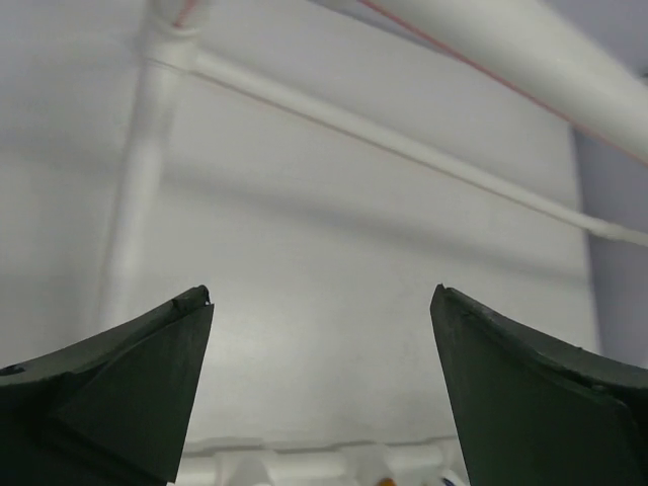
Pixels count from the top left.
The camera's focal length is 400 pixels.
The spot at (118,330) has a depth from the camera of 99 mm.
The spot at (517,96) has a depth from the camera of 757 mm.
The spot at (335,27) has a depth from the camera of 550 mm.
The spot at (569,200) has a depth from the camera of 800 mm.
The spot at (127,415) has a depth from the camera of 86 mm.
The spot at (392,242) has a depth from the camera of 546 mm.
